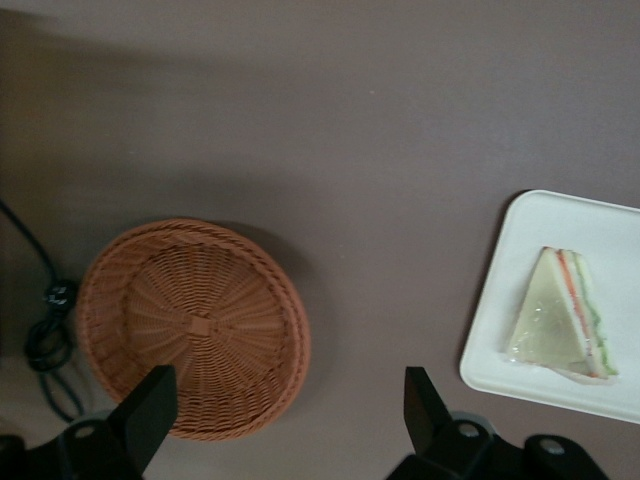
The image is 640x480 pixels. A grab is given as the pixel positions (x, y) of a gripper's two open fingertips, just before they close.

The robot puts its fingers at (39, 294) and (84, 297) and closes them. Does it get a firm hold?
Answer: Yes

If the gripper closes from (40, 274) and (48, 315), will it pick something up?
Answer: No

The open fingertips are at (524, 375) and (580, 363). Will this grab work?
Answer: No

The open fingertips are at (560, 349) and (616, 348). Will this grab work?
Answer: Yes

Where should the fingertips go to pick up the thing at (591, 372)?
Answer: [[564, 358], [612, 350]]

